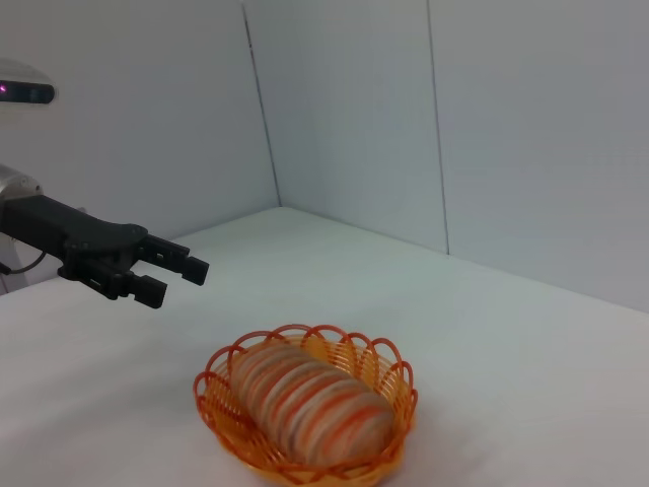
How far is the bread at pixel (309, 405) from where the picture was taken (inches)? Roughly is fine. 15 in
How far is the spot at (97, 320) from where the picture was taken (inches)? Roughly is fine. 27 in
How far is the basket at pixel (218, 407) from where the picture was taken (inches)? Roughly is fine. 17 in
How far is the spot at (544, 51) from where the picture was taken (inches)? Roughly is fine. 20 in
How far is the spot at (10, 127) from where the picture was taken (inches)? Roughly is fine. 31 in
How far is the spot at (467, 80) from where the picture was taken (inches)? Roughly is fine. 23 in
